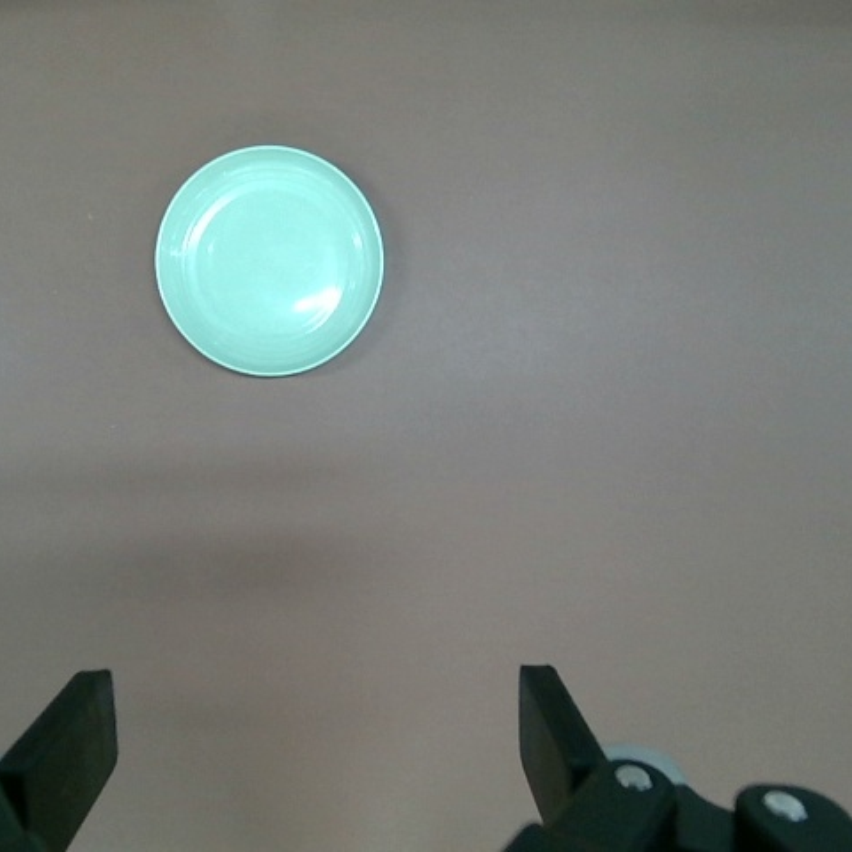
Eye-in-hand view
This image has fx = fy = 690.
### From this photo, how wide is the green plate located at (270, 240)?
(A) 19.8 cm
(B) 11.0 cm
A

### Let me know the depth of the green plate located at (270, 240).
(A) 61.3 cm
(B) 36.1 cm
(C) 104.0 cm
A

